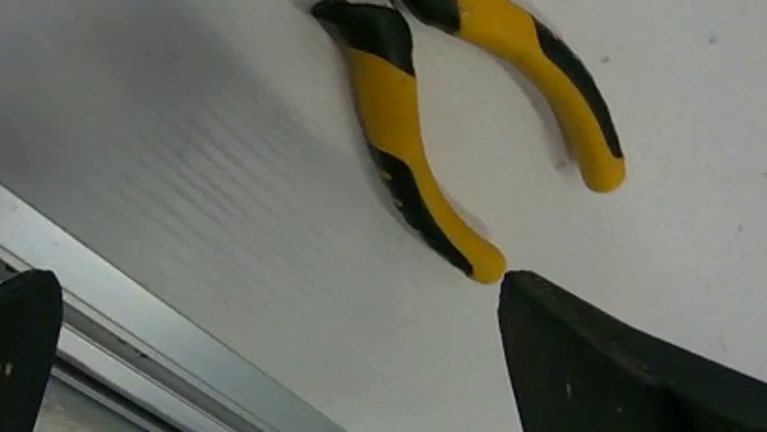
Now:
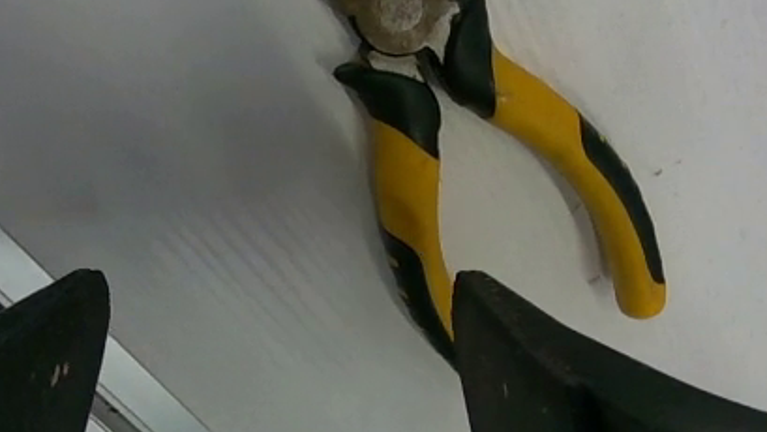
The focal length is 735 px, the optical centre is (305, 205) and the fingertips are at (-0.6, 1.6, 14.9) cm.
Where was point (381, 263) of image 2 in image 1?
[373, 178]
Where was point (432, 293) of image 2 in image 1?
[426, 201]
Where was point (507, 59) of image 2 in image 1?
out of view
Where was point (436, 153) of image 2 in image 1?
[411, 71]
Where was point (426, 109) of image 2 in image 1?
[399, 33]
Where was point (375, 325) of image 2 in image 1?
[375, 235]
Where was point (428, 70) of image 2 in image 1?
out of view
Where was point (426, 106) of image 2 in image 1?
[399, 30]
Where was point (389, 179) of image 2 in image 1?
[372, 101]
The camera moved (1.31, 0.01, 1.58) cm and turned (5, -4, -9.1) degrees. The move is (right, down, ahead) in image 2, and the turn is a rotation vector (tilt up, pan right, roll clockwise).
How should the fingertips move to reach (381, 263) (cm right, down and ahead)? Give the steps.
Same point in image 1: (373, 178)
Lens distortion: small
With the camera's turn undone = (373, 178) rotated by (-5, 4, 9.1) degrees = (423, 257)
Shift in x = 423 - 381 = 42 px
Pixels from centre = 423 - 305 = 118 px
Depth = (focal length · move right - pixels from centre · move ahead) / shift = (735 · 1.31 - 118 · 1.58) / 42 = (962.85 - 186.44) / 42 = 776.41 / 42 = 18.5 cm
Right of the camera = (x - centre x) · depth / focal length = (381 - 305) · 18.5 / 735 = 1.9 cm
Down from the camera = (y - centre y) · depth / focal length = (263 - 205) · 18.5 / 735 = 1.5 cm
From the fingertips = (right, down, depth) - fingertips = (1.9, 1.5, 18.5) - (-0.6, 1.6, 14.9) = (2.5, -0.1, 3.6) cm
Between the fingers? no
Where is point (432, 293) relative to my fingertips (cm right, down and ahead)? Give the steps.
Same point in image 1: (426, 201)
Lens distortion: small
With the camera's turn undone = (426, 201) rotated by (-5, 4, 9.1) degrees = (474, 289)
Shift in x = 474 - 432 = 42 px
Pixels from centre = 474 - 305 = 169 px
Depth = (focal length · move right - pixels from centre · move ahead) / shift = (735 · 1.31 - 169 · 1.58) / 42 = (962.85 - 267.02) / 42 = 695.83 / 42 = 16.6 cm
Right of the camera = (x - centre x) · depth / focal length = (432 - 305) · 16.6 / 735 = 2.9 cm
Down from the camera = (y - centre y) · depth / focal length = (293 - 205) · 16.6 / 735 = 2.0 cm
From the fingertips = (right, down, depth) - fingertips = (2.9, 2.0, 16.6) - (-0.6, 1.6, 14.9) = (3.5, 0.4, 1.7) cm
Between the fingers? maybe
